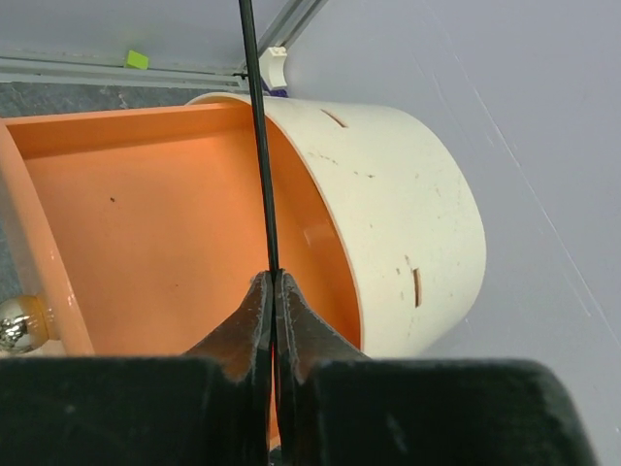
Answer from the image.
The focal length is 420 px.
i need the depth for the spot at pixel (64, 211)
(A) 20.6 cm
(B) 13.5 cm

(A)

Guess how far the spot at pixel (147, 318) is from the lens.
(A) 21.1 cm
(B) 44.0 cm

(A)

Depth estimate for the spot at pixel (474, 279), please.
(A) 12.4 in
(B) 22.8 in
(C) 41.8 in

(A)

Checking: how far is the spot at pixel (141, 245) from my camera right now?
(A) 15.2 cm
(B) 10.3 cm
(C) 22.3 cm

(C)

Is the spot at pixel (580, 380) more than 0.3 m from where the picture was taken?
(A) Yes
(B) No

(A)

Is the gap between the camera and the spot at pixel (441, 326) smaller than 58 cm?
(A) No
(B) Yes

(B)

